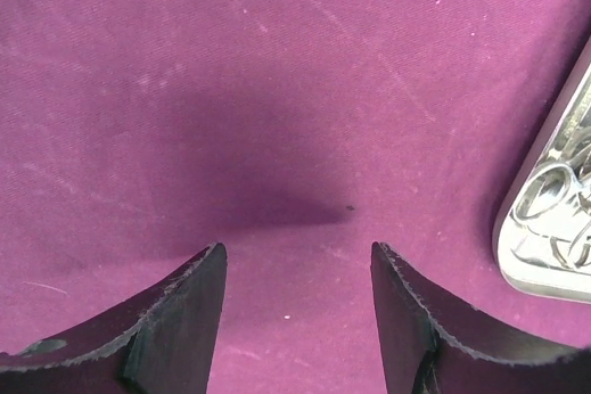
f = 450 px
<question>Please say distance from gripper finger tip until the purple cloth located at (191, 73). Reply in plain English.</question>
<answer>Measured from the fingertips, the purple cloth located at (191, 73) is 6.5 cm away.</answer>
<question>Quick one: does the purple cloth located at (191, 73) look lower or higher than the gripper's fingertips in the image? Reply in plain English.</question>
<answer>In the image, the purple cloth located at (191, 73) appears higher than the gripper's fingertips.</answer>
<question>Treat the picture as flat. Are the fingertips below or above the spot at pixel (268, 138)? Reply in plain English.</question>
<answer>In the picture, the fingertips are below the spot at pixel (268, 138).</answer>
